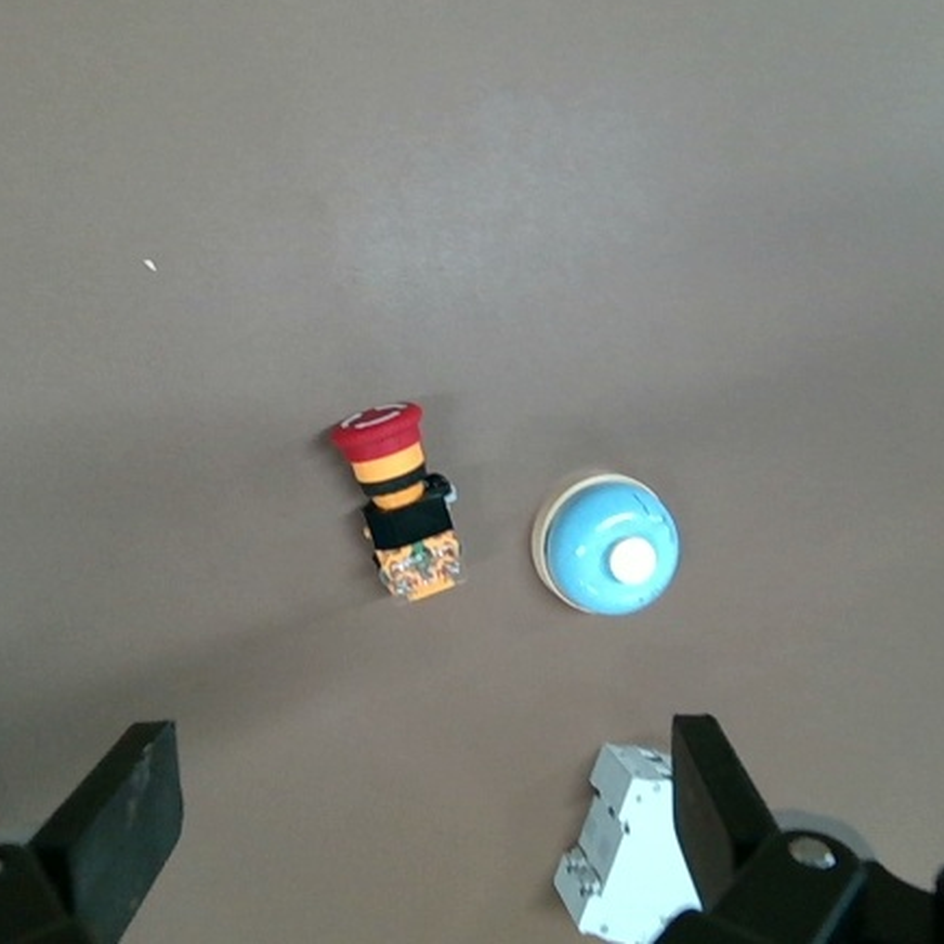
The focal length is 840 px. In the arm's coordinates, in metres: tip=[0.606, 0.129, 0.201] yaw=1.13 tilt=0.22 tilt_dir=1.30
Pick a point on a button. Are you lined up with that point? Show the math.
Button: at (399, 501)
Spot straight below the gripper: (349, 530)
Gap right in the picture ≈ 0.018 m
Gap up in the picture ≈ 0.016 m
Picture right, in the arm's axes = (cos(yaw), sin(yaw)) = (cos(1.13), sin(1.13)) = (0.427, 0.904)
Picture up, in the arm's axes = (-sin(yaw), cos(yaw)) = (-0.904, 0.427)
Move = gap right × picture right + gap up × picture up = 0.018 × (0.427, 0.904) + 0.016 × (-0.904, 0.427) = (-0.007, 0.023) m
New position = tip + move = (0.606, 0.129) + (-0.007, 0.023) = (0.599, 0.152) m
Length of the move = √((-0.007)² + 0.023²) = 0.024 m
Lined up (within 0.02 m)? 0.024 ≥ 0.02, so no
